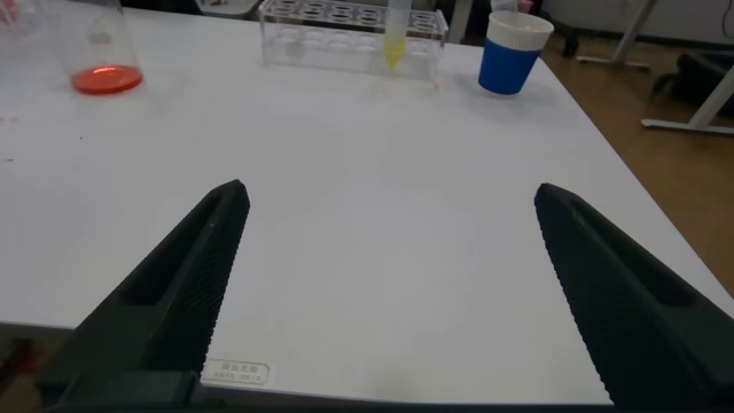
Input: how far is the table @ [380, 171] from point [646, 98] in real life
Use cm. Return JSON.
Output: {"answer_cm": 273.5}
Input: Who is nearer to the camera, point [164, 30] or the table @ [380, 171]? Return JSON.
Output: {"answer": "table @ [380, 171]"}
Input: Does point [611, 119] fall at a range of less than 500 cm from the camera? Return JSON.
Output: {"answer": true}
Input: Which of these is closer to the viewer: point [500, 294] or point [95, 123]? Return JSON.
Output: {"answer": "point [500, 294]"}
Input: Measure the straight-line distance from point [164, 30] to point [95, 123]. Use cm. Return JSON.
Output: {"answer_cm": 26.8}
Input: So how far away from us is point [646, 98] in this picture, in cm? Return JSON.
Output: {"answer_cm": 233.2}
